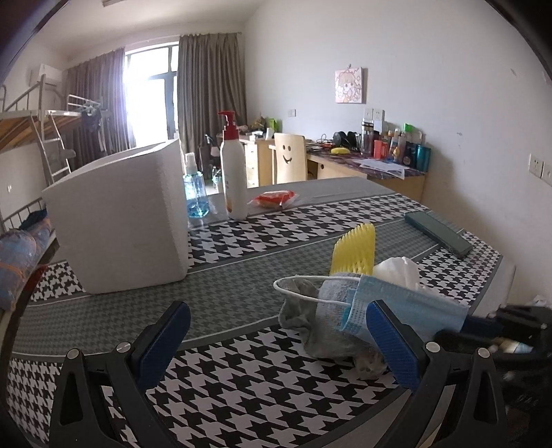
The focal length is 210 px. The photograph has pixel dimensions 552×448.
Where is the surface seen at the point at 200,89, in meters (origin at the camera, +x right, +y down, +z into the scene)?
(-1.313, -2.564, 2.759)

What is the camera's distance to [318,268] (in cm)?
27.4

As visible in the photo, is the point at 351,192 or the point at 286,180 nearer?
the point at 351,192

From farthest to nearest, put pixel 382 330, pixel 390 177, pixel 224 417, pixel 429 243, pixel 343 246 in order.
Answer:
1. pixel 390 177
2. pixel 429 243
3. pixel 343 246
4. pixel 224 417
5. pixel 382 330

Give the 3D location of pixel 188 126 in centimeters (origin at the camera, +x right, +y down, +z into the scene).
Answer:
(-150.2, -192.0, 300.0)

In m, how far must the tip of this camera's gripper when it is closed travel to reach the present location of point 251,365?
0.083

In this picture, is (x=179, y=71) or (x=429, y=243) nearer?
(x=429, y=243)

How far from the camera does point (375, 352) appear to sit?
13.5 centimetres

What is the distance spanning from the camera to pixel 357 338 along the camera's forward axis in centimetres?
13.8

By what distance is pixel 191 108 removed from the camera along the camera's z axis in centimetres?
286.9

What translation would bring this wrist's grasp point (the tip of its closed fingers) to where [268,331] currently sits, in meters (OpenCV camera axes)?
(-0.008, 0.054, 0.062)

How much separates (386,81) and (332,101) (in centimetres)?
59.2

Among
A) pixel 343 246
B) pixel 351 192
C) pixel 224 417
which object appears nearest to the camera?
pixel 224 417

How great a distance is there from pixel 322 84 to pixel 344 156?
1.049 m

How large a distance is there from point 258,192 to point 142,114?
371.4 cm

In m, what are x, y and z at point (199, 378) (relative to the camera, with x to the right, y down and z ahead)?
(-0.067, 0.119, 0.145)

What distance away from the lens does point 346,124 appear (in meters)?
1.447

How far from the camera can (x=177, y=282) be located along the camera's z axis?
9.78 inches

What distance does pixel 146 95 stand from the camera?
248.6 centimetres

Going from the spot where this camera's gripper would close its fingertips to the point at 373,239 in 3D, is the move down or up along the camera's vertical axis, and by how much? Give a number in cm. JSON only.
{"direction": "up", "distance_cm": 3.5}

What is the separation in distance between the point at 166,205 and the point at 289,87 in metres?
2.455

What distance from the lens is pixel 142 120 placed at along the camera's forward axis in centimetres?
268.0

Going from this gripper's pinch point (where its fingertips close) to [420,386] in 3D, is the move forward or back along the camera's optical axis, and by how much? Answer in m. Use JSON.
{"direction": "back", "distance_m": 0.087}

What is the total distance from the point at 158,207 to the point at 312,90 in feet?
6.777

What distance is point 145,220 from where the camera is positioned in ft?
0.637

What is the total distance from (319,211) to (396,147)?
94.8cm

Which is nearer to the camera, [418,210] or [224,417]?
[224,417]
